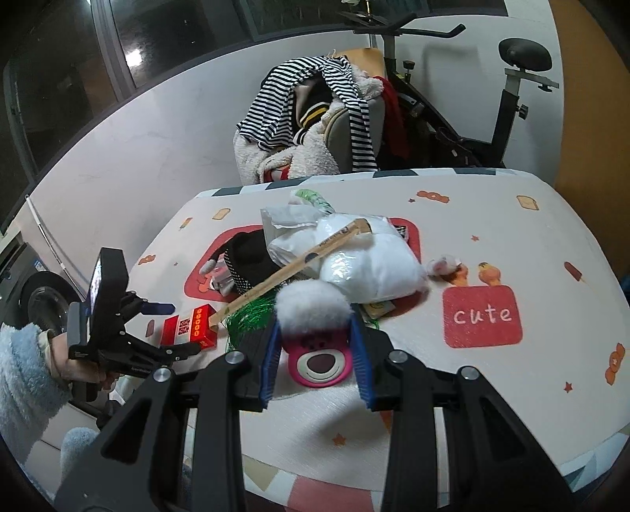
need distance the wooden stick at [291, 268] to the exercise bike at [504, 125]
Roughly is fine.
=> 89 centimeters
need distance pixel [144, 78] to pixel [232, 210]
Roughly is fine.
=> 104 centimeters
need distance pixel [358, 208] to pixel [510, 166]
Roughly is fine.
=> 100 centimeters
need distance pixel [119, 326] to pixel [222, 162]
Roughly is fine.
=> 106 centimeters
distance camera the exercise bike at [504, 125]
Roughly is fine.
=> 57 centimeters
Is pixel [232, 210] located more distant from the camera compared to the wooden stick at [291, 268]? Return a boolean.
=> true
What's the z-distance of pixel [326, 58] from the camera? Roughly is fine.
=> 68 centimeters
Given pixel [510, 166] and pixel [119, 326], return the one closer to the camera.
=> pixel [119, 326]
